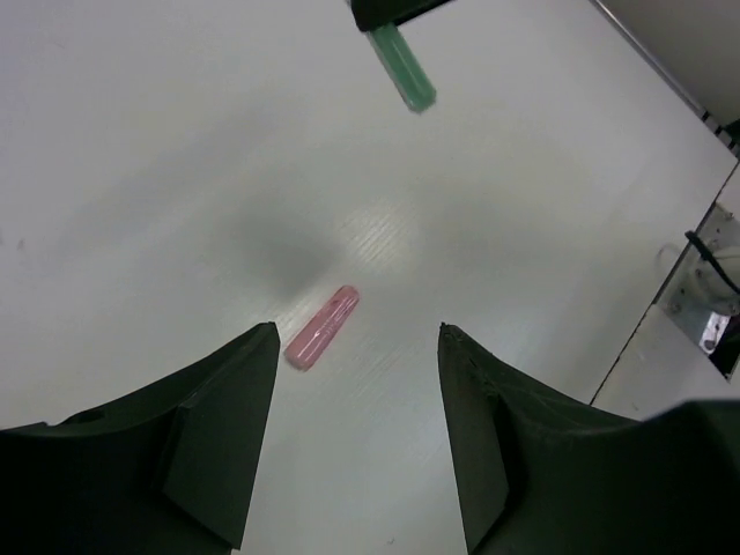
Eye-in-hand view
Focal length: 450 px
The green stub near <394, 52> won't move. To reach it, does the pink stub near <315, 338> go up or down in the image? Up.
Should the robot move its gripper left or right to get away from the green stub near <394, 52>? Left.
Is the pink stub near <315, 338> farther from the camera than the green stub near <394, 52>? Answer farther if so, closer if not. Farther.
